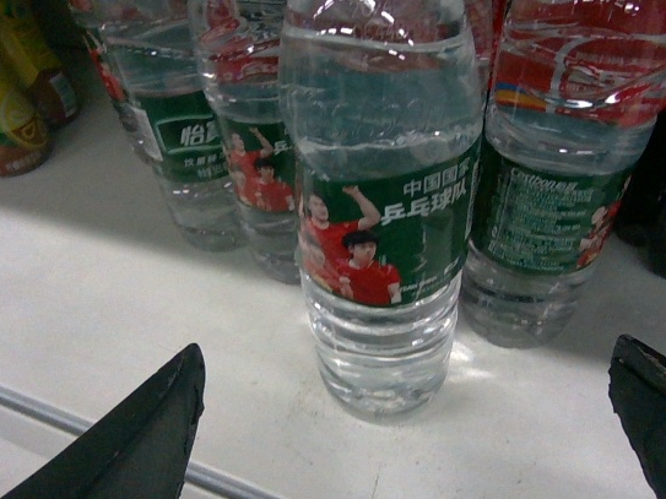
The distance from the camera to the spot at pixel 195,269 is 31.7 centimetres.
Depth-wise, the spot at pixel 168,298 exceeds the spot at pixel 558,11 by 14.8 centimetres.
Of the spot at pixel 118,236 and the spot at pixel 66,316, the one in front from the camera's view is the spot at pixel 66,316.
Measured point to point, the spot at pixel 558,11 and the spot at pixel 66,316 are 29.7 centimetres apart.
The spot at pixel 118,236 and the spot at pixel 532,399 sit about 28.3 centimetres from each other.
